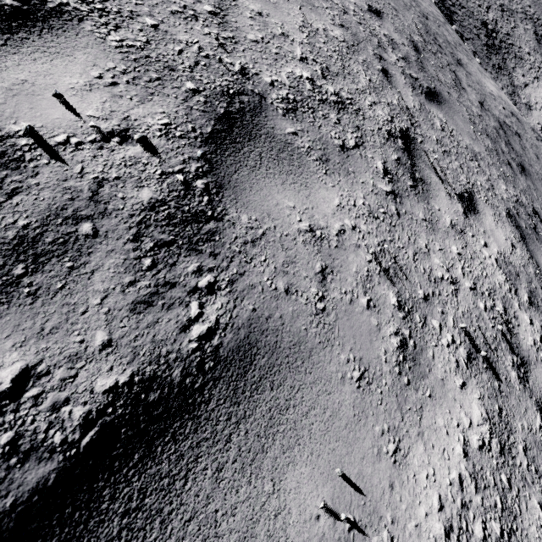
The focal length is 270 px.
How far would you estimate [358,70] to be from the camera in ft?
10.3

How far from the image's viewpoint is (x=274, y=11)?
263 cm

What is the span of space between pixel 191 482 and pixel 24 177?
4.09 ft

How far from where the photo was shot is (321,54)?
2773mm

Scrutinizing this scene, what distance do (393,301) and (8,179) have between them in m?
2.01

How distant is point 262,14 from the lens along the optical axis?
2.47m

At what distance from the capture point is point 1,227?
3.03ft

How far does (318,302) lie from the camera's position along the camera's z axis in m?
1.46

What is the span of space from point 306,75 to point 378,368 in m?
2.48

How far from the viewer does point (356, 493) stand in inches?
45.4

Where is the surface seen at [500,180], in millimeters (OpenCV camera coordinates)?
(3820, -1504, 4520)

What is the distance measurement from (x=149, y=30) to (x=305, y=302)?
74.0 inches

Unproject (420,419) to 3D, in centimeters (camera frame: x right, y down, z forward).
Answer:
(82, 82, 149)

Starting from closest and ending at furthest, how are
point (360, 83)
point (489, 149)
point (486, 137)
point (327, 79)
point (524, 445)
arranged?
point (524, 445) → point (327, 79) → point (360, 83) → point (489, 149) → point (486, 137)

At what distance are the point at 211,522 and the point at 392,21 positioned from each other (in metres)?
7.52

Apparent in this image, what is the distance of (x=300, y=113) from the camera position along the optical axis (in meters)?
2.12

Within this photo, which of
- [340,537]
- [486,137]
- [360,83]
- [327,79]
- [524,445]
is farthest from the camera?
[486,137]

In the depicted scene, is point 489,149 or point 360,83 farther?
point 489,149

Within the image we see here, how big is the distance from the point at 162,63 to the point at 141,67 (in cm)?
15

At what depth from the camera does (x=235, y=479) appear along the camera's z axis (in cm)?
95

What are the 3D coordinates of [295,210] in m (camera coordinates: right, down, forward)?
(0.15, -0.37, 1.65)

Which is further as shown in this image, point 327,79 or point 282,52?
point 327,79

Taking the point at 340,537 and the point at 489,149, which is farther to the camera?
the point at 489,149
